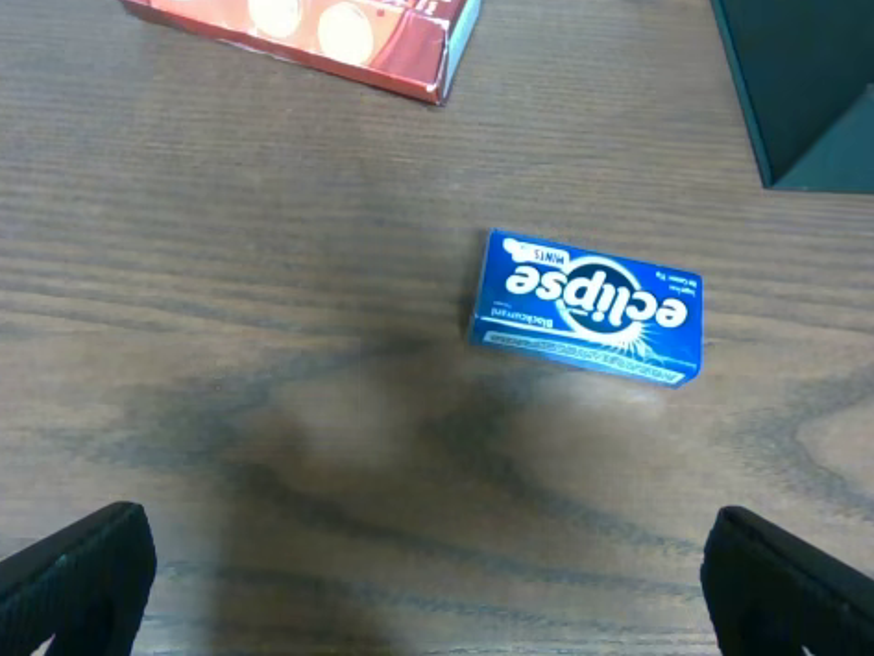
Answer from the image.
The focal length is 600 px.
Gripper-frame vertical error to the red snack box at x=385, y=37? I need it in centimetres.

You'd move 7.0 cm up.

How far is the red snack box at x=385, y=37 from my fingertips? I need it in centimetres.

I'd put it at 19.4 cm.

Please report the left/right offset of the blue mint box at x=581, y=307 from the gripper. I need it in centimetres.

Looks like 5.2 cm right.

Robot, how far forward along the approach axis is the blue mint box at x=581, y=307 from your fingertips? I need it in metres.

I'd say 0.110 m.

